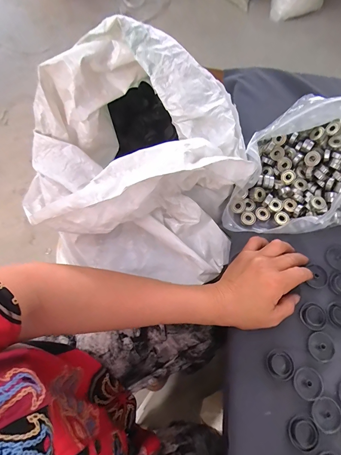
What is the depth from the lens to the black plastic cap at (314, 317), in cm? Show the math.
Edges: (312, 302), (313, 330)
Actual size parallel to the image plane ≈ 3.6 cm
Size in the image = √((313 - 312)² + (330 - 302)²) = 28 px
Focal length ≈ 280 px
Depth = focal length · actual size / size in the image = 280 · 3.6 / 28 = 36.0 cm
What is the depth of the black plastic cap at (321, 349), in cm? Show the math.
Edges: (321, 331), (321, 362)
Actual size parallel to the image plane ≈ 3.7 cm
Size in the image = 362 - 331 = 31 px
Depth = focal length · actual size / size in the image = 280 · 3.7 / 31 = 33.4 cm
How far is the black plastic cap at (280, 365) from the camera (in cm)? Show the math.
Edges: (282, 350), (282, 380)
Actual size parallel to the image plane ≈ 3.5 cm
Size in the image = 380 - 350 = 30 px
Depth = focal length · actual size / size in the image = 280 · 3.5 / 30 = 32.7 cm
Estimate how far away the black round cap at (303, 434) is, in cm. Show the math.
Edges: (302, 416), (302, 452)
Actual size parallel to the image plane ≈ 3.9 cm
Size in the image = 452 - 416 = 36 px
Depth = focal length · actual size / size in the image = 280 · 3.9 / 36 = 30.3 cm
